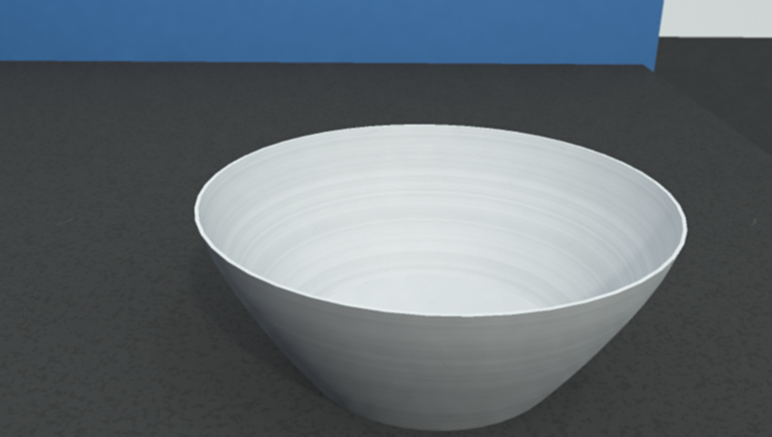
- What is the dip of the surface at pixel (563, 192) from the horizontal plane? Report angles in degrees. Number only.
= 63
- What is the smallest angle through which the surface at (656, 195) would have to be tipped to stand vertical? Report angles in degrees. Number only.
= 17
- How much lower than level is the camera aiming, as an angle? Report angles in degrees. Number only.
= 24
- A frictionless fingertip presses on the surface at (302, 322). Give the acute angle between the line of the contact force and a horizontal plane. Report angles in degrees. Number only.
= 24
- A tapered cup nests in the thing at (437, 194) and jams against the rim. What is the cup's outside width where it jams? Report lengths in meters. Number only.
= 0.175
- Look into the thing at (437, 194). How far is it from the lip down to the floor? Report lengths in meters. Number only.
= 0.063
